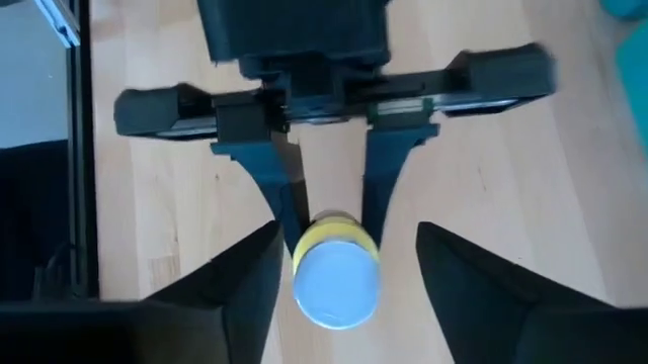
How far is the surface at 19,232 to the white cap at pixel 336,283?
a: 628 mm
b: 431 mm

b

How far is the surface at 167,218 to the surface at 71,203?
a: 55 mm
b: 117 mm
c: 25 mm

b

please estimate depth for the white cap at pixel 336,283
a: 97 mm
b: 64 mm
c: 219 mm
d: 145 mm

a

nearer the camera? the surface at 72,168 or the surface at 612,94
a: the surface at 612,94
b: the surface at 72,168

a

